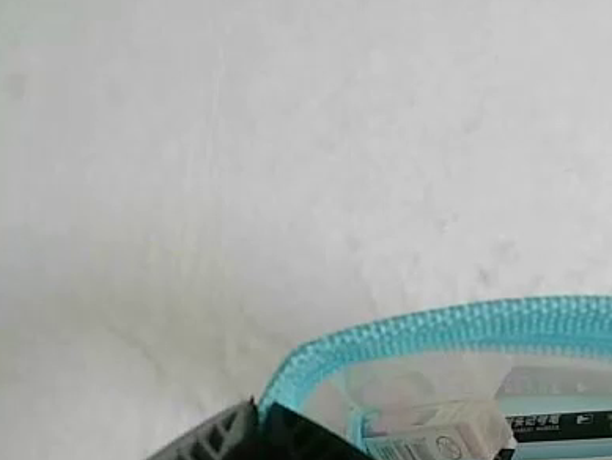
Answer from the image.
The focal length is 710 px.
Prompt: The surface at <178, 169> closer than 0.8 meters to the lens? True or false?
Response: true

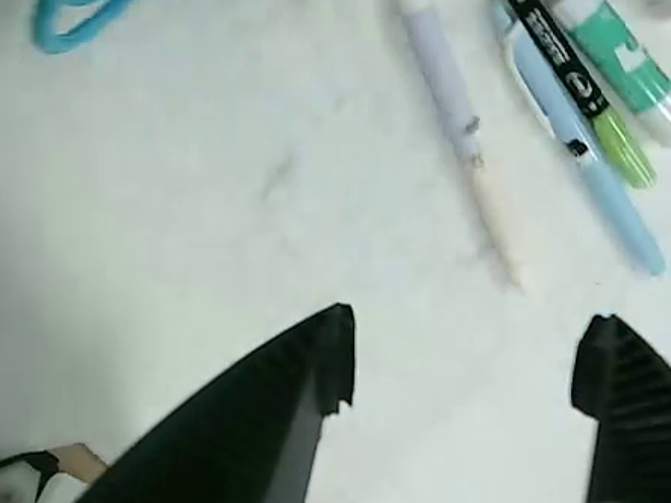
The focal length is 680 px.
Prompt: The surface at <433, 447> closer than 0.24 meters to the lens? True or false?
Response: false

